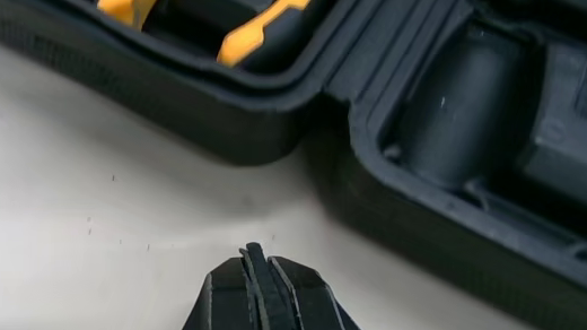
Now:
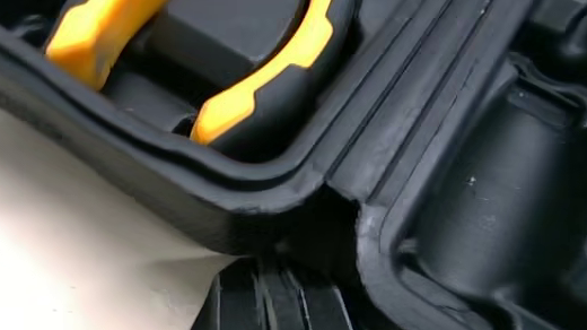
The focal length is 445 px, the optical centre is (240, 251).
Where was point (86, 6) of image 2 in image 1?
out of view
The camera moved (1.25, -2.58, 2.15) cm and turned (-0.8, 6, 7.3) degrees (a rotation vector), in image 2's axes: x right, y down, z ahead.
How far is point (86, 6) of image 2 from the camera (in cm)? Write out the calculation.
Same point in image 1: out of view, so can't triangulate
Estimated depth ≈ 9.2 cm
